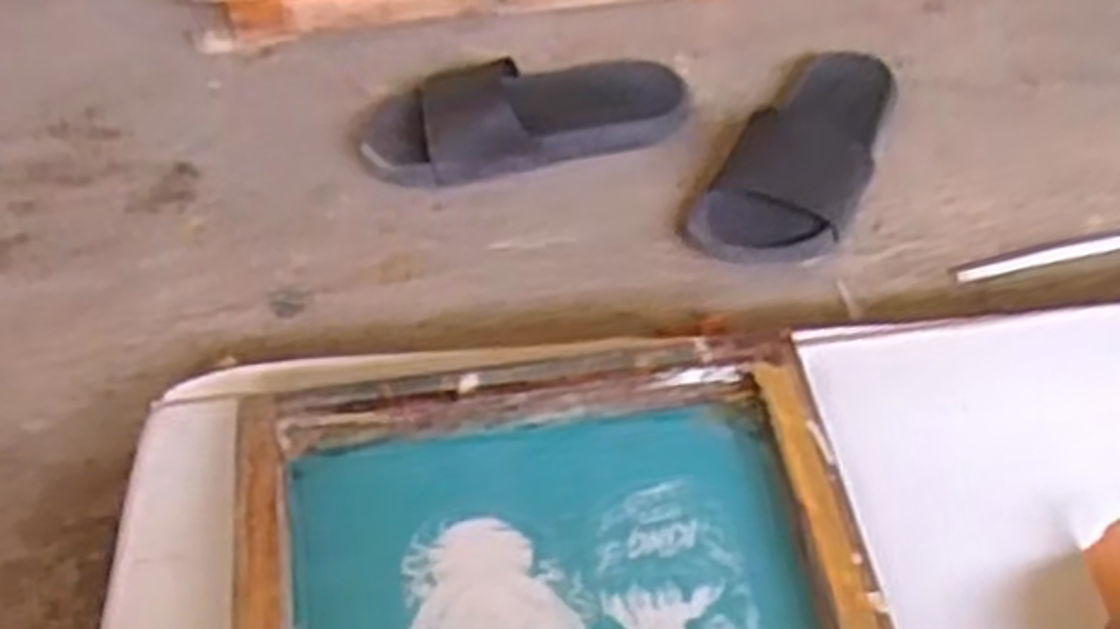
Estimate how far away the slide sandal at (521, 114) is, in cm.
111.6
